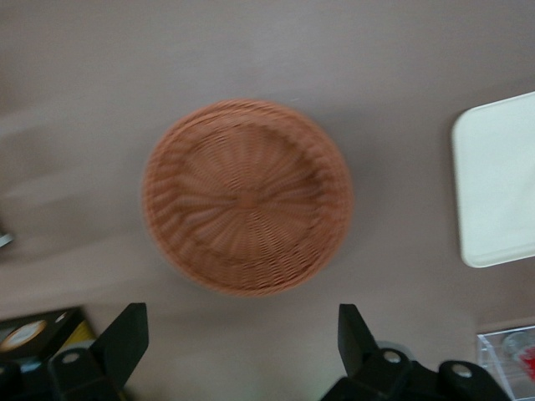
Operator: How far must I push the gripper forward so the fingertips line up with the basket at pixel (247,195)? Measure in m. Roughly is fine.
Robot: ~0.34 m
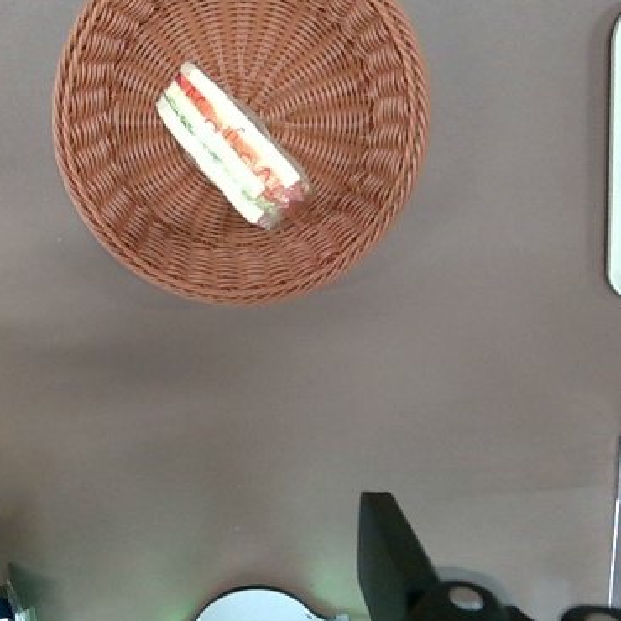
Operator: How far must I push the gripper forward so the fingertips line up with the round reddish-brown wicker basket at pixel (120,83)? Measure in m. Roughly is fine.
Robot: ~0.41 m
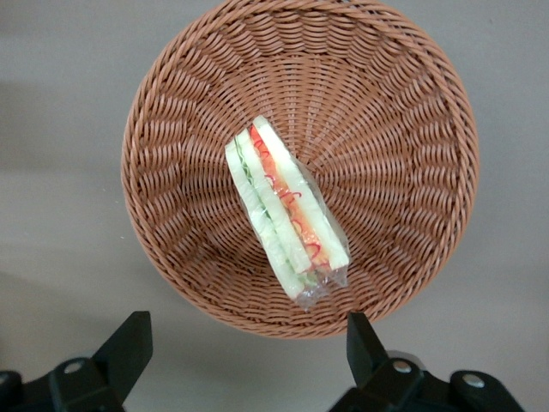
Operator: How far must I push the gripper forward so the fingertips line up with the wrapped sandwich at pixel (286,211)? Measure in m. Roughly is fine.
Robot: ~0.08 m
